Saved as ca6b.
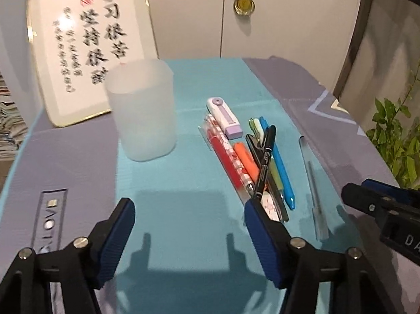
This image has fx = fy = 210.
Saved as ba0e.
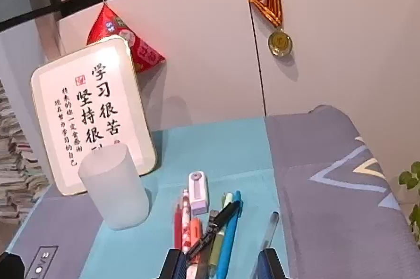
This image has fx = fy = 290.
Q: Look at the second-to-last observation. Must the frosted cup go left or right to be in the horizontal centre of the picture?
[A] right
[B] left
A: A
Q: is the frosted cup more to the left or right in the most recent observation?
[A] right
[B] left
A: B
